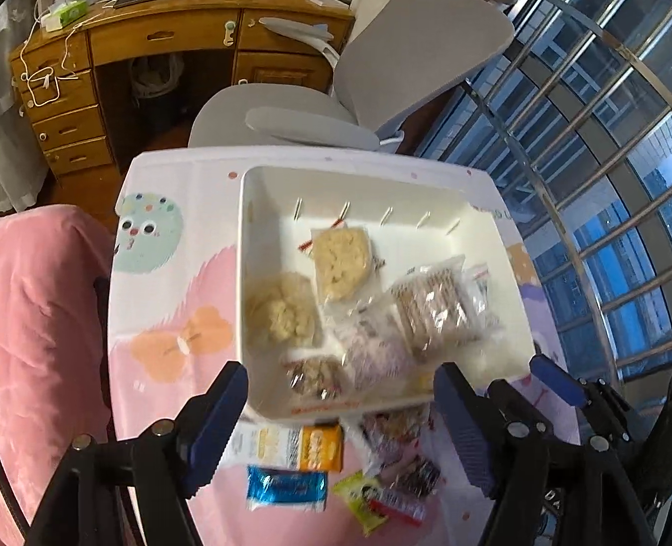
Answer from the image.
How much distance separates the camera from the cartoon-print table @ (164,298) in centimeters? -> 29.6 cm
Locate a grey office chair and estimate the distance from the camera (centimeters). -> (389,74), 57.2 cm
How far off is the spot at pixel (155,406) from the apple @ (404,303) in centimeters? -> Apple not visible
